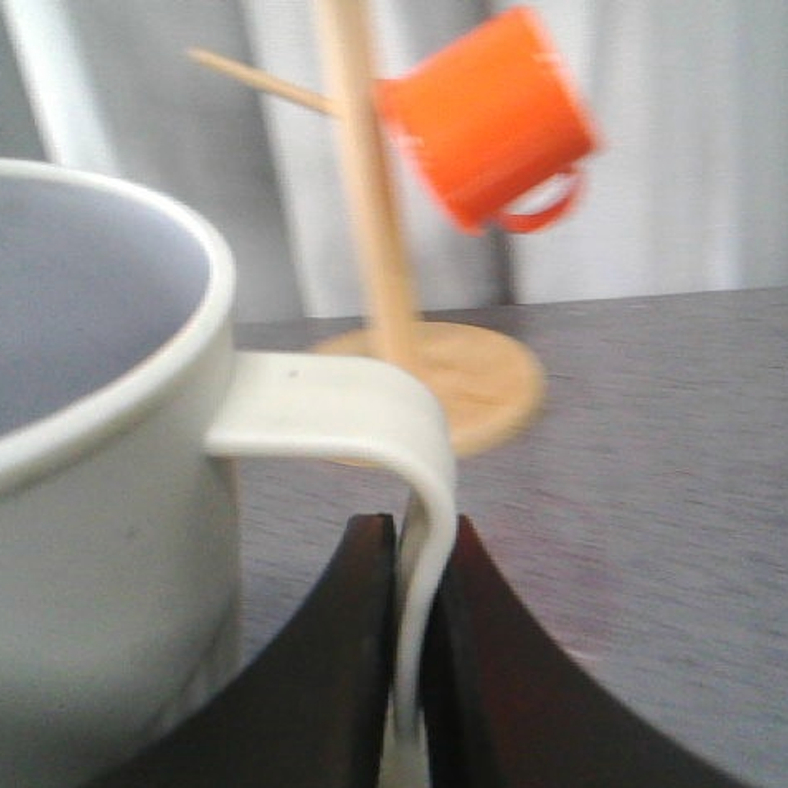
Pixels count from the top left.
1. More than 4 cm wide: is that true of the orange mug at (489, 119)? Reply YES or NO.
YES
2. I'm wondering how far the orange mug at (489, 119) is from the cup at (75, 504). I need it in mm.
about 279 mm
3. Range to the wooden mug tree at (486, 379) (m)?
about 0.392 m
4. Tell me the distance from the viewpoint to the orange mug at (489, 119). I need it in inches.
about 12.4 in
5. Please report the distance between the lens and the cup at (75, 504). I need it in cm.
about 6.6 cm
